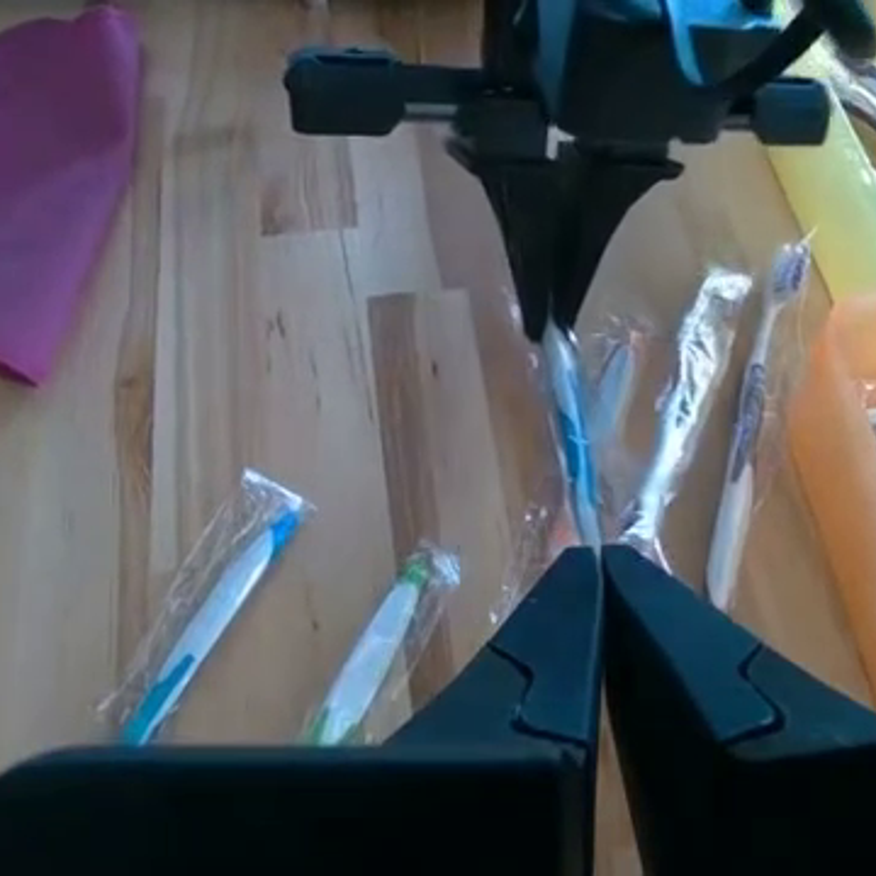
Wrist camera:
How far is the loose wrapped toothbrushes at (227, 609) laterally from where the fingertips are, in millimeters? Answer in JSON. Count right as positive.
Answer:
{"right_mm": -119}
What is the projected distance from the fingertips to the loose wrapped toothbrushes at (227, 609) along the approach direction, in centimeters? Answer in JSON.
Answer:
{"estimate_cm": 14.1}
